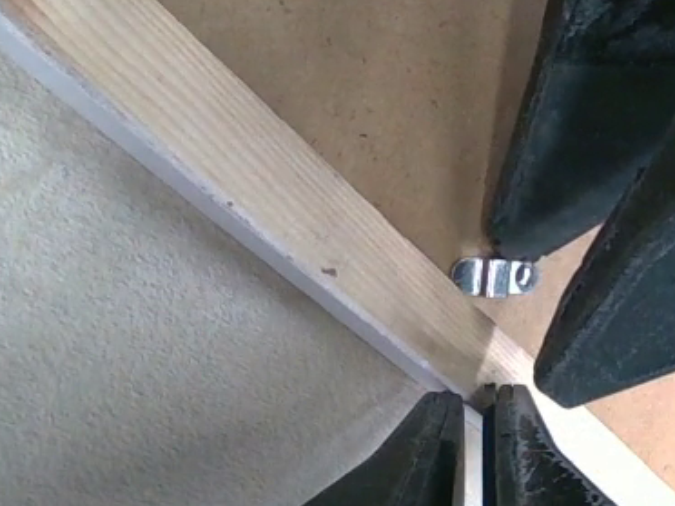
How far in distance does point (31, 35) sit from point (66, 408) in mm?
57

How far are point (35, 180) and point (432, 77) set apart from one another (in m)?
0.065

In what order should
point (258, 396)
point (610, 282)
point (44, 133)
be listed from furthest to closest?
1. point (258, 396)
2. point (44, 133)
3. point (610, 282)

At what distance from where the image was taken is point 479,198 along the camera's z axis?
149 millimetres

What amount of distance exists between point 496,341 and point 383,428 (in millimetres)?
30

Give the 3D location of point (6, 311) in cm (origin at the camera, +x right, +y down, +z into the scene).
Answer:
(-4.6, 0.9, 12.6)

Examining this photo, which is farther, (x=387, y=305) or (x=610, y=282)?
(x=387, y=305)

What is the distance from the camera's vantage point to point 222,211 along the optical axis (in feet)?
0.394

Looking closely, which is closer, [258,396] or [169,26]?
[169,26]

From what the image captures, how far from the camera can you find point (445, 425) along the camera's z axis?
4.69 inches

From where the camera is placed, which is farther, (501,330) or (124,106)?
(501,330)

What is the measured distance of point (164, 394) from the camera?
0.452 feet

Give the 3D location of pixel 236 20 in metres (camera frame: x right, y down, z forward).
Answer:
(-0.014, -0.035, 0.124)

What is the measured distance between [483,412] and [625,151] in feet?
0.182

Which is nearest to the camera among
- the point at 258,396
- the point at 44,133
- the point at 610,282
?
the point at 610,282

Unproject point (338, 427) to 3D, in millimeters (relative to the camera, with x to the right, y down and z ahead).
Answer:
(1, 34, 154)

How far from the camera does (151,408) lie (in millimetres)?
137

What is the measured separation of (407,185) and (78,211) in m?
0.052

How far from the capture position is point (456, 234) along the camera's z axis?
14.8 cm

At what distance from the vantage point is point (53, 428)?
5.16 inches

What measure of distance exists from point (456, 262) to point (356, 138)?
0.103 ft

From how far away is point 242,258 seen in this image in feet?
0.459

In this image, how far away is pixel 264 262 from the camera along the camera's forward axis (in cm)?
14.2
